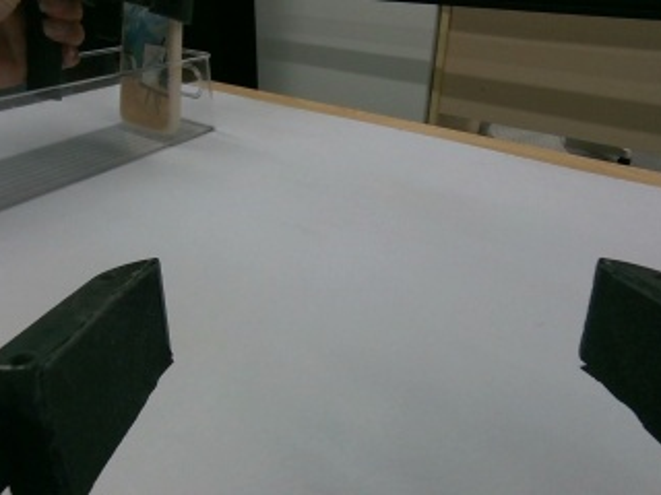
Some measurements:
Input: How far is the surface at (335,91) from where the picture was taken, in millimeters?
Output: 1670
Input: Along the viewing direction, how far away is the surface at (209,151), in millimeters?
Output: 418
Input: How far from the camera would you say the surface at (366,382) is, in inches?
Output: 7.7
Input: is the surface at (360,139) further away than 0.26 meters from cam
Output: Yes
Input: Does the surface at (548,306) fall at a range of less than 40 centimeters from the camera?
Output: Yes
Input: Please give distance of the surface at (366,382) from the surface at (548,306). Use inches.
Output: 4.5
